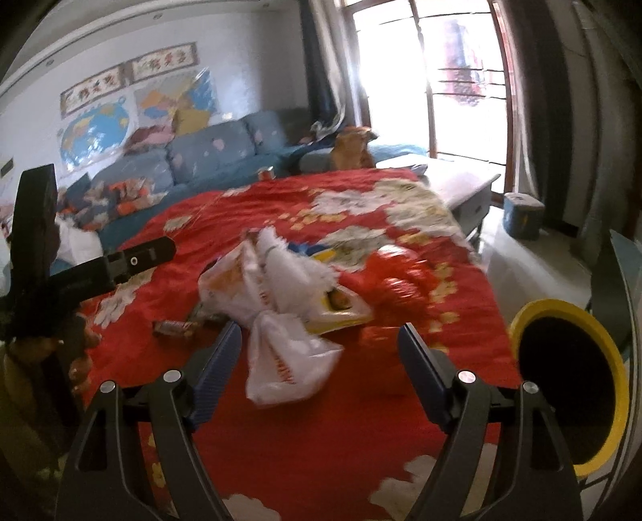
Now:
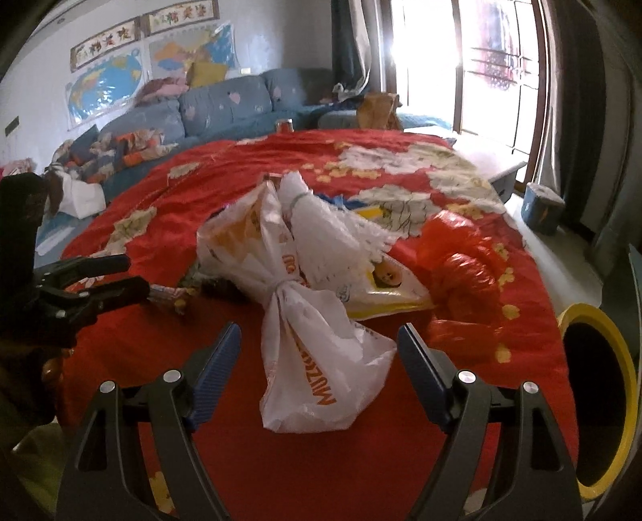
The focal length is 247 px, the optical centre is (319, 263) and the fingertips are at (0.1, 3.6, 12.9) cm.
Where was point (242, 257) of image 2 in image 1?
[232, 296]
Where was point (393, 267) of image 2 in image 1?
[343, 294]
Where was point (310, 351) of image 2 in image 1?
[277, 352]
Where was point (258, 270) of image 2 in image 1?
[243, 304]
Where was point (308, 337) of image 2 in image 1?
[276, 343]
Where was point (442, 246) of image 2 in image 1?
[379, 274]
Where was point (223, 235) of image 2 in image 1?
[217, 281]
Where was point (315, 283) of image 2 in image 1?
[283, 310]
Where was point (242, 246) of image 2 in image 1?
[231, 288]
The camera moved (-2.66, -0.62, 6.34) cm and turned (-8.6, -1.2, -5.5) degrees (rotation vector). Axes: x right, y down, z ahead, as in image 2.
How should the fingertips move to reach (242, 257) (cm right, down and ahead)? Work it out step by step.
In image 1: (232, 296)
Lens distortion: small
Corrected for the turn = (232, 296) rotated by (8.6, 1.2, 5.5) degrees = (237, 251)
Shift in y = 251 − 257 = -6 px, too small to triangulate
Estimated depth ≈ 15.3 cm
Right of the camera = (x − centre x) × depth ÷ focal length = (242 − 319) × 15.3 ÷ 247 = -4.8 cm
Down from the camera = (y − centre y) × depth ÷ focal length = (257 − 263) × 15.3 ÷ 247 = -0.4 cm
From the fingertips = (right, down, depth) − fingertips = (-4.8, -0.4, 15.3) − (0.1, 3.6, 12.9) = (-4.9, -4.0, 2.4) cm
Between the fingers? no
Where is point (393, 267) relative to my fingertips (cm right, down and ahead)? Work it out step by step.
In image 1: (343, 294)
Lens distortion: small
Corrected for the turn = (343, 294) rotated by (8.6, 1.2, 5.5) degrees = (347, 259)
Shift in x = 347 − 393 = -46 px
Pixels from centre = 347 − 319 = 28 px
Depth = (focal length × move right − pixels from centre × move ahead) ÷ shift = (247 × (-2.66) − 28 × 6.34) ÷ (-46) = (-657.02 − 177.52) ÷ (-46) = -834.54 ÷ (-46) = 18.1 cm
Right of the camera = (x − centre x) × depth ÷ focal length = (393 − 319) × 18.1 ÷ 247 = 5.4 cm
Down from the camera = (y − centre y) × depth ÷ focal length = (267 − 263) × 18.1 ÷ 247 = 0.3 cm
From the fingertips = (right, down, depth) − fingertips = (5.4, 0.3, 18.1) − (0.1, 3.6, 12.9) = (5.3, -3.3, 5.2) cm
Between the fingers? no
